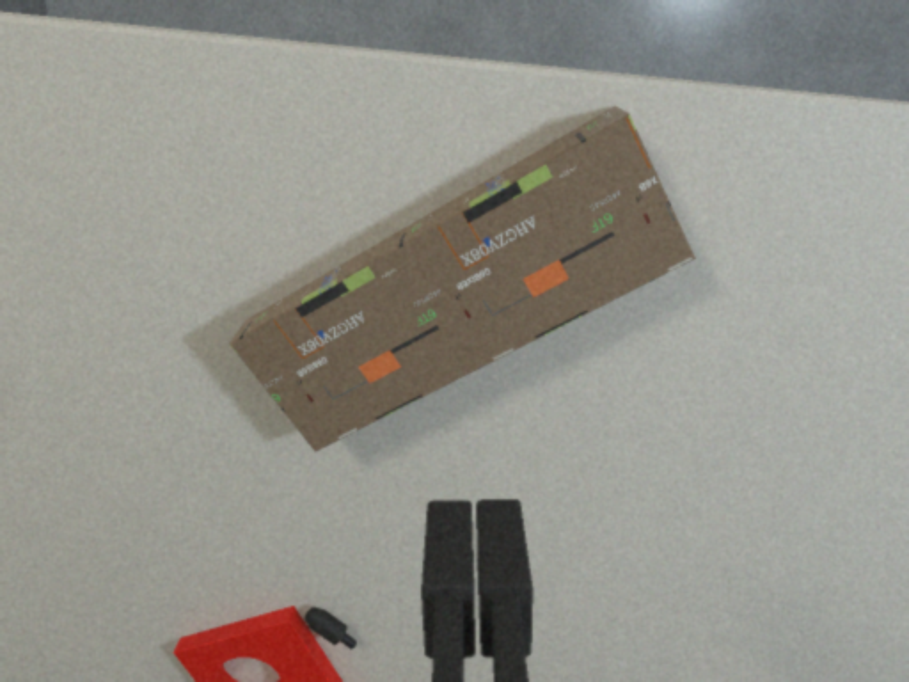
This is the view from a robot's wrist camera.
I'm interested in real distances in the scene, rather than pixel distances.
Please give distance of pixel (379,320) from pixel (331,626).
0.186 metres

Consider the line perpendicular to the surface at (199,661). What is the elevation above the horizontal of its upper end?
90°

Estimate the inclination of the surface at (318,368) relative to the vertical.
90°

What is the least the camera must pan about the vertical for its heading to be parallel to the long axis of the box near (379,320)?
57°

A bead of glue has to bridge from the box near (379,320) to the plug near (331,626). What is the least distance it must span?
0.112 metres

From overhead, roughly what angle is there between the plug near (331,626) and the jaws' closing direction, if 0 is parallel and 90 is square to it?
48°

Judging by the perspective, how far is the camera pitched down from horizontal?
65°

